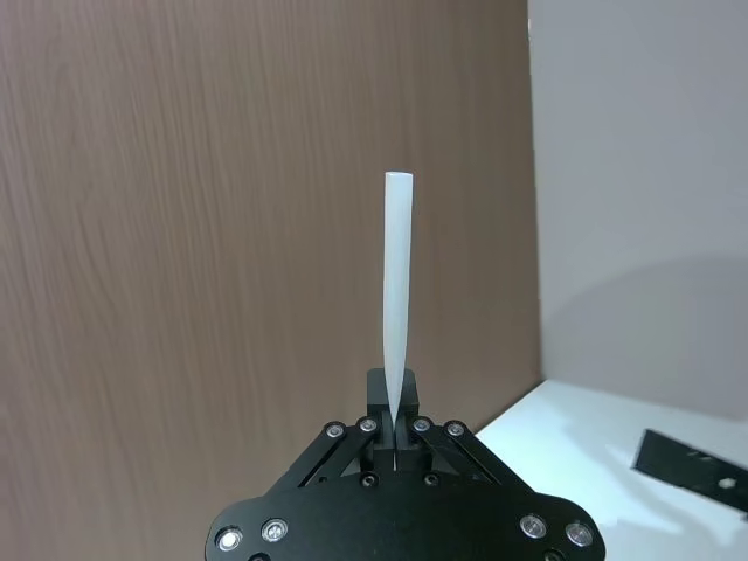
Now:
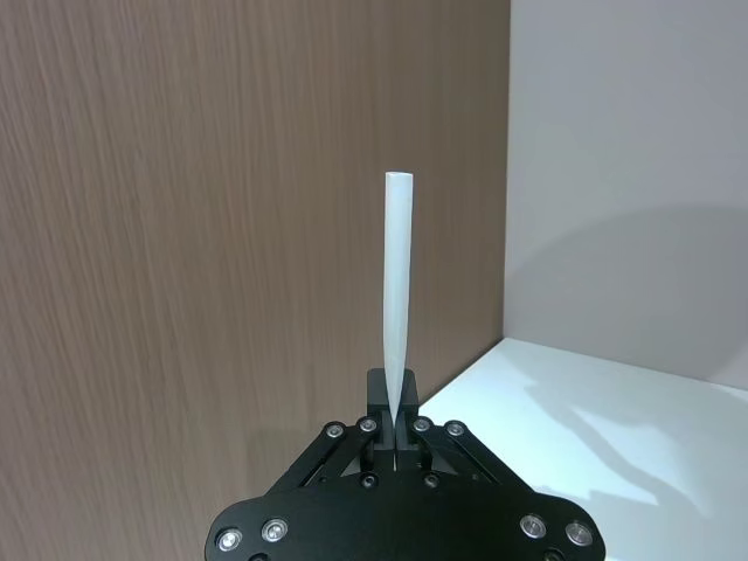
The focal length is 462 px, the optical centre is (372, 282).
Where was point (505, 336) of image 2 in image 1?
[545, 378]
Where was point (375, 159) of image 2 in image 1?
[415, 232]
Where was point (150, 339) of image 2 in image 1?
[244, 383]
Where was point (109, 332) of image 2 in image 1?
[217, 378]
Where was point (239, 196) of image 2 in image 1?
[308, 272]
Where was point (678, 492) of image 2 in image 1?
[703, 524]
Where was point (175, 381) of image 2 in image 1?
[262, 416]
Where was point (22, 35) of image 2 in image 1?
[174, 181]
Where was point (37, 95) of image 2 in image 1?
[180, 217]
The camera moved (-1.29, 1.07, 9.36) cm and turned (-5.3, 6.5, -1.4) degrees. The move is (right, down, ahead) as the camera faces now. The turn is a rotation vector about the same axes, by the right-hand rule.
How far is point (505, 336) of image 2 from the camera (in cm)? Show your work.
In image 1: (545, 378)
Lens distortion: small
Without the rotation = (545, 378) rotated by (5.3, -6.5, 1.4) degrees = (484, 335)
Parallax in x = 484 - 505 = -21 px
Pixels from centre = 484 - 372 = 112 px
Depth = (focal length · move right - pixels from centre · move ahead) / parallax = (462 · (-1.29) - 112 · 9.36) / (-21) = (-595.98 - 1048.32) / (-21) = -1644.3 / (-21) = 78.3 cm
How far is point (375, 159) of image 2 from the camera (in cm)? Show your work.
In image 1: (415, 232)
Lens distortion: small
Without the rotation = (415, 232) rotated by (5.3, -6.5, 1.4) degrees = (364, 189)
Parallax in y = 189 - 159 = 30 px
Pixels from centre = 189 - 282 = -93 px
Depth = (focal length · move down - pixels from centre · move ahead) / parallax = (462 · 1.07 - (-93) · 9.36) / 30 = (494.34 - (-870.48)) / 30 = 1364.82 / 30 = 45.5 cm
